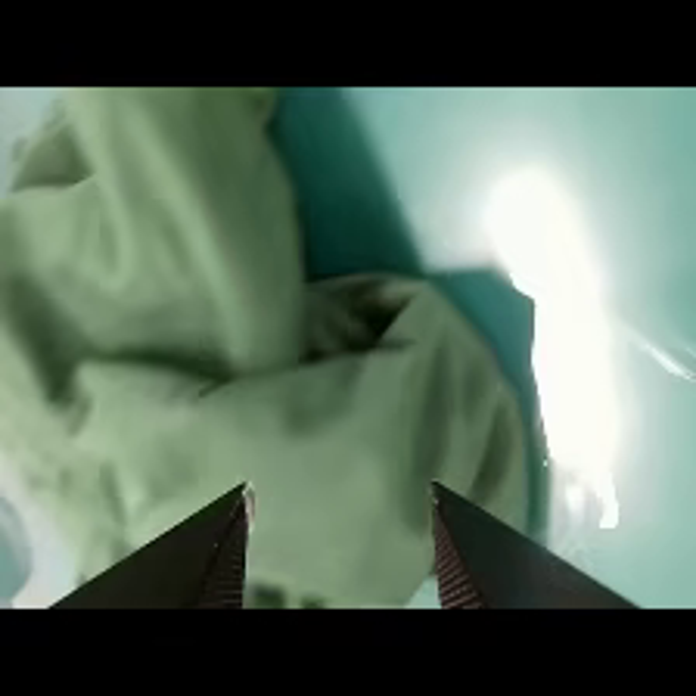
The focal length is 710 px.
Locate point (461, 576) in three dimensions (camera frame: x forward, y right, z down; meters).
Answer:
(0.162, 0.036, 0.043)

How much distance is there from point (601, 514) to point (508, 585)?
0.159 m

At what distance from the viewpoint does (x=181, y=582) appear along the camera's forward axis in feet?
0.454

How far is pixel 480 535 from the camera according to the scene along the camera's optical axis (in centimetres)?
15.6

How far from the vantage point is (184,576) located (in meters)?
0.140

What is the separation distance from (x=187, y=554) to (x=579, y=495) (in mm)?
183

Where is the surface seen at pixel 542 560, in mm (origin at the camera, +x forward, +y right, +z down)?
(143, 48, 35)

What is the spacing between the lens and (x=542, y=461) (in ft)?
0.922

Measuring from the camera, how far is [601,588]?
13.2 centimetres

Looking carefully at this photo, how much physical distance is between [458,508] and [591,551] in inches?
5.32

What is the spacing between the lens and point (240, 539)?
182 mm

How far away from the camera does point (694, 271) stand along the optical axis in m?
0.230

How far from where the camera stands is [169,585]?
0.136 meters

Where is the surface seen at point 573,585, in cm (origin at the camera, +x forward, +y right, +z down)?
(13.2, 5.0, 3.7)

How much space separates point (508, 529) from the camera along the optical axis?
16.0 cm
